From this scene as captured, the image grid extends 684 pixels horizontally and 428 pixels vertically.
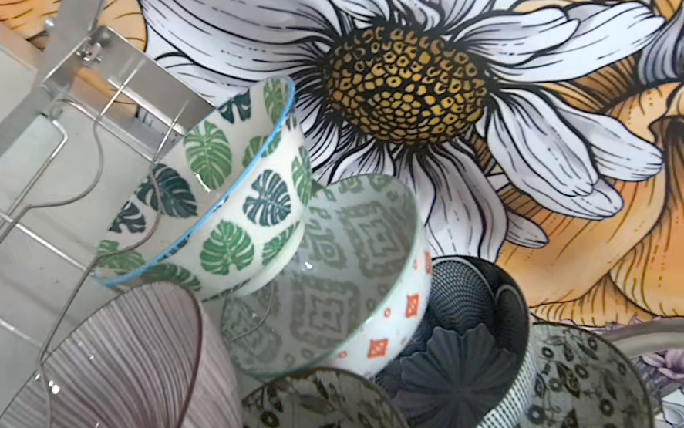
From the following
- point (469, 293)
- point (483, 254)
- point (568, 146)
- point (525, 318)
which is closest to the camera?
point (525, 318)

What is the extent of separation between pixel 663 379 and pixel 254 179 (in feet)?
1.51

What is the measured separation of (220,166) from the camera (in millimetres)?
284

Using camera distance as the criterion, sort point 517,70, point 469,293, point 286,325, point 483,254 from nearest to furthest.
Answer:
point 286,325, point 469,293, point 517,70, point 483,254

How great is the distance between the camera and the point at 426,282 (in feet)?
0.78

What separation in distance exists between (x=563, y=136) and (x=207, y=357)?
305 millimetres

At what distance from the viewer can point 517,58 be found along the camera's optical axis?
0.34 metres

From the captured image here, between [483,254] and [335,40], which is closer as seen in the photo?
[335,40]

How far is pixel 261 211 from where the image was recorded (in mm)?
198

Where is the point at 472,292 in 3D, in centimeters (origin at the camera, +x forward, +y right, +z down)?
(31.9, 7.1, 4.3)

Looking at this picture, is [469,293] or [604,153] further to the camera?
[604,153]

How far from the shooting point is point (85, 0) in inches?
9.88

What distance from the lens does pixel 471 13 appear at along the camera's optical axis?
0.32 meters

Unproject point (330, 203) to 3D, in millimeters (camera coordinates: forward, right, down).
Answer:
(306, -9, -5)

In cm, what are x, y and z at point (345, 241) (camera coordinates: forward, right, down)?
(31.1, 0.0, 1.6)

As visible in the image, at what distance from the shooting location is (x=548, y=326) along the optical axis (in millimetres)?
343

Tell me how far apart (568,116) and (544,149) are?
0.03m

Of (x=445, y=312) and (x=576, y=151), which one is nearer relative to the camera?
(x=445, y=312)

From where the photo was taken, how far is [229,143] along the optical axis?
0.920ft

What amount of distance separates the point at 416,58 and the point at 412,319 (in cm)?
17.3

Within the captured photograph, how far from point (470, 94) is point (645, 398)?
0.18 metres

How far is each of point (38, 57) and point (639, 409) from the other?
412 millimetres

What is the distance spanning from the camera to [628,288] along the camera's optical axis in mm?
446
